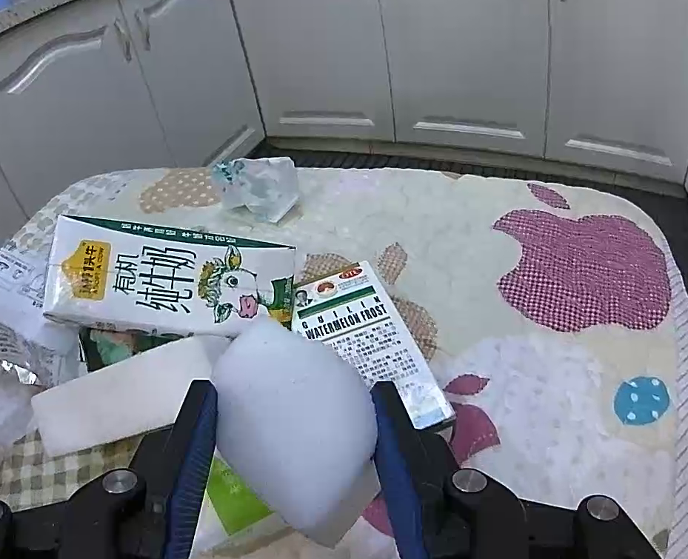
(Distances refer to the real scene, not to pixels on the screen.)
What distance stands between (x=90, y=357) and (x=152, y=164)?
953mm

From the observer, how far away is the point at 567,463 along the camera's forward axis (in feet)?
0.579

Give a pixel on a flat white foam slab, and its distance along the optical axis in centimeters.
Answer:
[125,395], 16.4 centimeters

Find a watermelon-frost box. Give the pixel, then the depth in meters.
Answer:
(366, 332), 0.211 meters

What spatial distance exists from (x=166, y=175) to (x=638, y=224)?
1.373 ft

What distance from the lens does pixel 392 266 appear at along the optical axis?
28.6 cm

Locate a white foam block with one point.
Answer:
(292,420)

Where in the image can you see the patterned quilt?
(577, 361)

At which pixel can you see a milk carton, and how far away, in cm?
[169, 283], 19.7 cm

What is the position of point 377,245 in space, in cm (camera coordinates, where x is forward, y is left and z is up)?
(30.3, -2.2, 2.2)

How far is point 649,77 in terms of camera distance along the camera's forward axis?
36.58 inches

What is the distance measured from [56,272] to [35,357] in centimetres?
8.2

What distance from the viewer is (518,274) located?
0.880 ft

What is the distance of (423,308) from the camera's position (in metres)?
0.257

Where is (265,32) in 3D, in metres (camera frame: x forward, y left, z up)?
(1.244, 0.221, 0.758)

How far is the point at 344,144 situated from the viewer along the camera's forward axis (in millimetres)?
1450

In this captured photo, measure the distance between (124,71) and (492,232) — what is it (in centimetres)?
94.8

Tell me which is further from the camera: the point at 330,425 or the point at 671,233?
the point at 671,233

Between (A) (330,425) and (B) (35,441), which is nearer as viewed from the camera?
(A) (330,425)

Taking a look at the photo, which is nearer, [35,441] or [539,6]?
[35,441]

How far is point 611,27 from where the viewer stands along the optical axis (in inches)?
34.95

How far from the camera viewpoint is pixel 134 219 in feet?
1.218
